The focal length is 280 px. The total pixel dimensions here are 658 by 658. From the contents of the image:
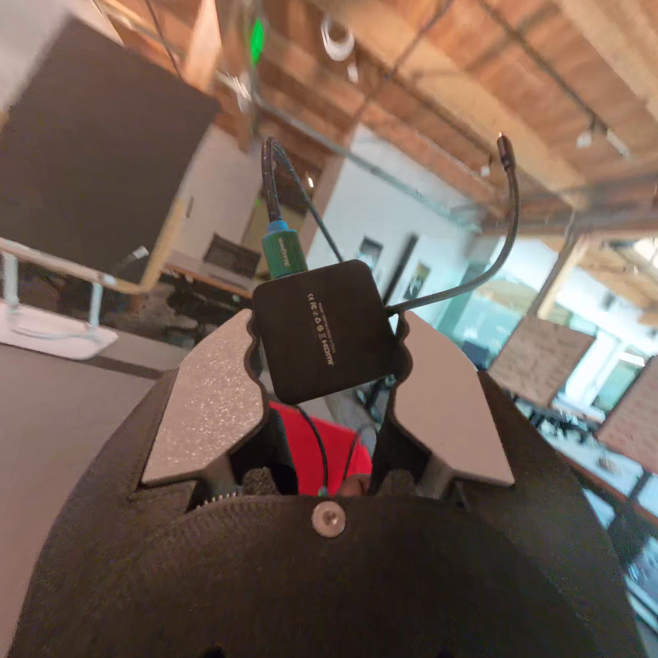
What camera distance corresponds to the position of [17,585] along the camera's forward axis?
0.225 meters

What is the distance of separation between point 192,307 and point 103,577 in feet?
6.549

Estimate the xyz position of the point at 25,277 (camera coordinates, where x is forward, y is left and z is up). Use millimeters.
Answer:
(2186, 2403, 408)

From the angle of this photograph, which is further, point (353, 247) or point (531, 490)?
point (353, 247)

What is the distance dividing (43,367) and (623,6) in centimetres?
345.1

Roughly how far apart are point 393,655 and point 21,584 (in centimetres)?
36.3

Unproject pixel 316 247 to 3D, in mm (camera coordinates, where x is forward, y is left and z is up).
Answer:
(4823, 213, 1422)

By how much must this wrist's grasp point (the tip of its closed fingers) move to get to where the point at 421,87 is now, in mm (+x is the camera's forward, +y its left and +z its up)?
(2649, -935, 2431)

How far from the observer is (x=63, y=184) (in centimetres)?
50.5

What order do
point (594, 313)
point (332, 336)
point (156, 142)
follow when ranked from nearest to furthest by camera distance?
point (332, 336)
point (156, 142)
point (594, 313)

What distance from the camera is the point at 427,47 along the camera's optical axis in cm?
264.0

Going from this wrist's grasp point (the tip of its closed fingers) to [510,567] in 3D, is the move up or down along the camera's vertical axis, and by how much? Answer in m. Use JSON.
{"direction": "down", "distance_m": 0.047}

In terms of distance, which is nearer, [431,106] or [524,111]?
[524,111]

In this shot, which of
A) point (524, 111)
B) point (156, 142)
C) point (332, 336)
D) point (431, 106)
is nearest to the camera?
point (332, 336)

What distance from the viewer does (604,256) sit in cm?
435.2

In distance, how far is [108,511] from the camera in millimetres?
54

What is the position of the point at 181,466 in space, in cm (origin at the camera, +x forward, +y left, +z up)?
(6.2, 3.3, -3.1)

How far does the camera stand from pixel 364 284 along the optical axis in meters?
0.135

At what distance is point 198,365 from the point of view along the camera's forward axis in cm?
9.1

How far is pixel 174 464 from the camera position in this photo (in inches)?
2.45

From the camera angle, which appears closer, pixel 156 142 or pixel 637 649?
pixel 637 649

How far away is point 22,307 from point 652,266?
6521 mm

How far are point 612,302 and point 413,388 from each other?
6.724 meters

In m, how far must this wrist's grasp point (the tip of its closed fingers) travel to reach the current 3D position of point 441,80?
3.777

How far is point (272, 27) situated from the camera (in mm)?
3274

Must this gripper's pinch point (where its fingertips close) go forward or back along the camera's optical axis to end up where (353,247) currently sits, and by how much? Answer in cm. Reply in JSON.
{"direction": "forward", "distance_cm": 482.8}

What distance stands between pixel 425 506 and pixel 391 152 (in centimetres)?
549.1
